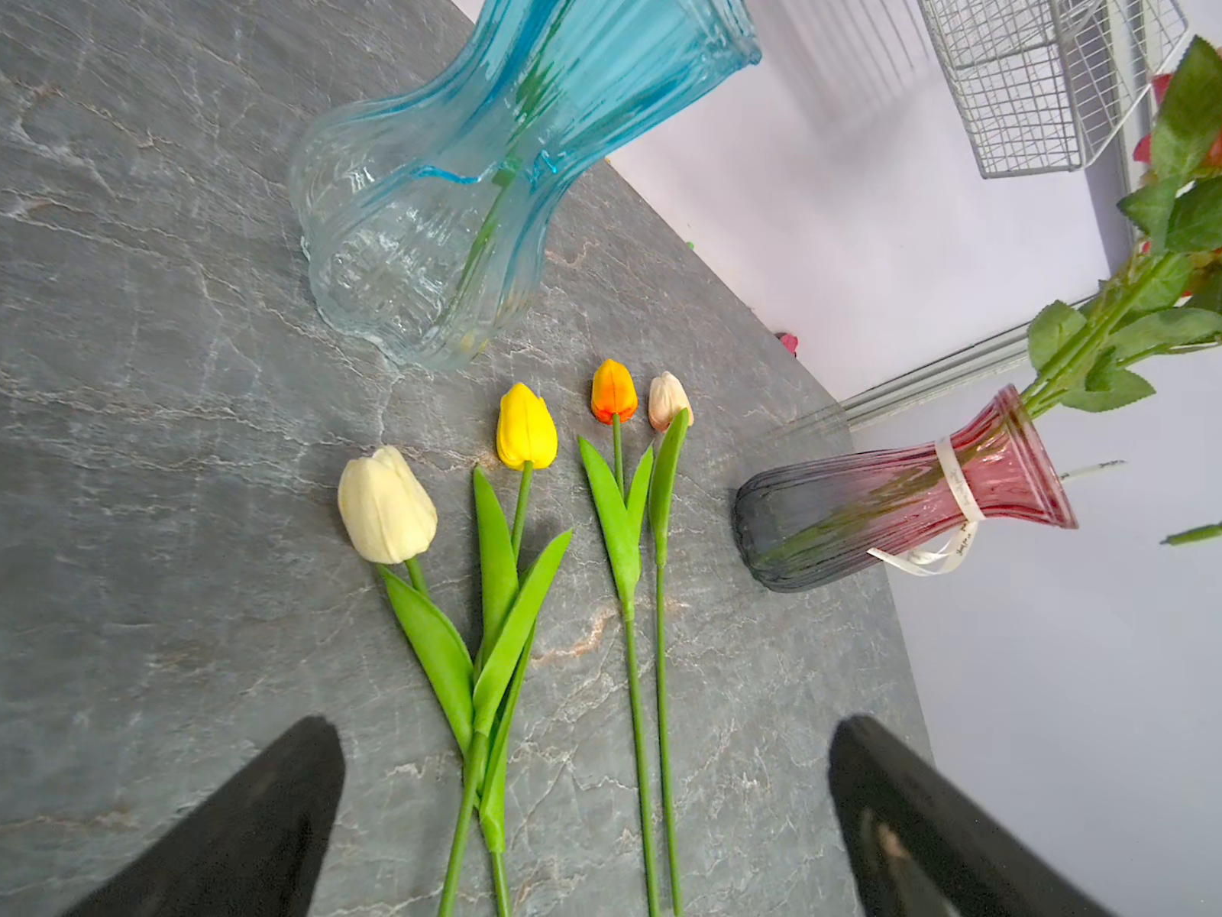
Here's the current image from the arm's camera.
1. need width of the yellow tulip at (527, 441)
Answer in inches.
1.2 in
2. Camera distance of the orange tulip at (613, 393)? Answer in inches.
13.9 in
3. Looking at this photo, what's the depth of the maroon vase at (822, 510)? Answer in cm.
41.9 cm
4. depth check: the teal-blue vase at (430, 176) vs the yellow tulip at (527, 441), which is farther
the yellow tulip
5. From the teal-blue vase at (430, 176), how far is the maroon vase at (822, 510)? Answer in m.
0.368 m
